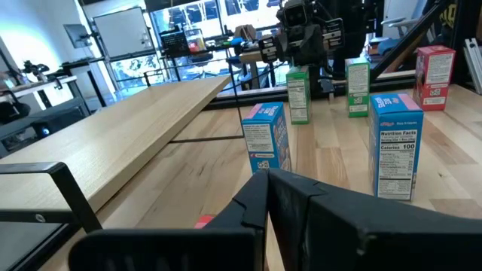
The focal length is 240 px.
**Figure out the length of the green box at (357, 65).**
5.0 inches.

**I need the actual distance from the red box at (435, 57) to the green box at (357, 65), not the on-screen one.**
5.6 inches.

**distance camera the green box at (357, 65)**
19.8 inches.

